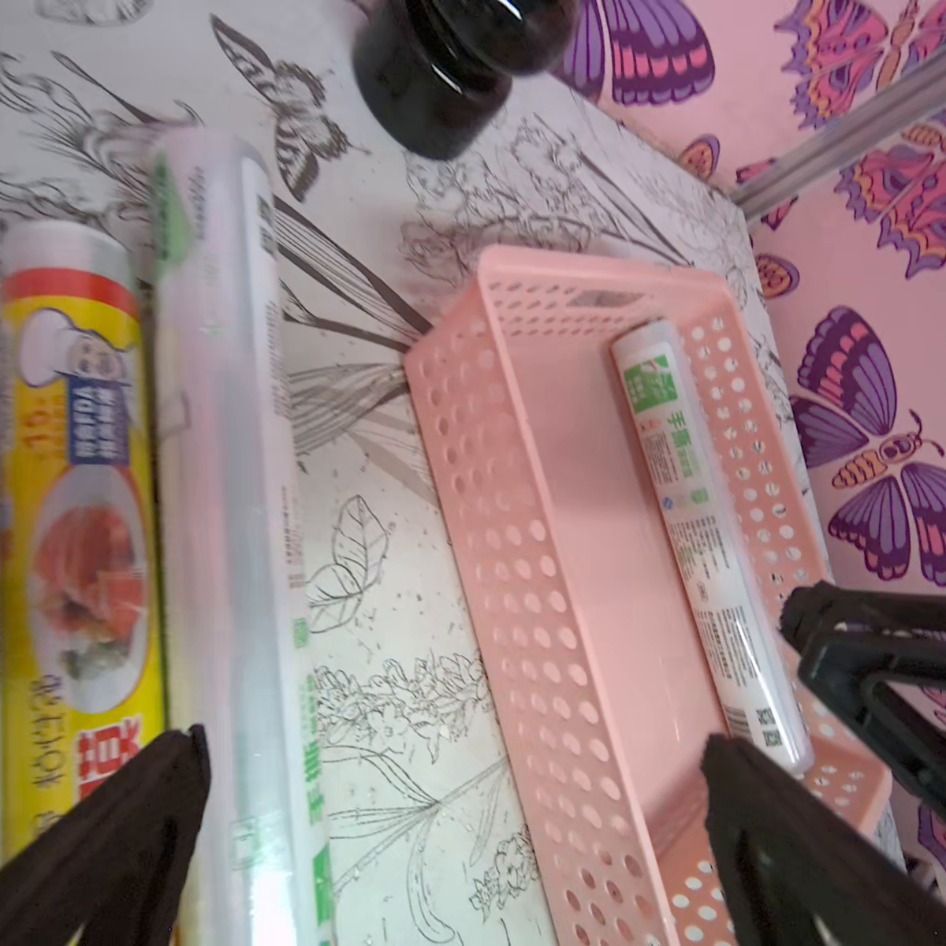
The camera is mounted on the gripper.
### Determine whether the shallow pink perforated plastic basket located at x=589, y=556 is within 400 millimetres of the end-effector fingertips.
Yep

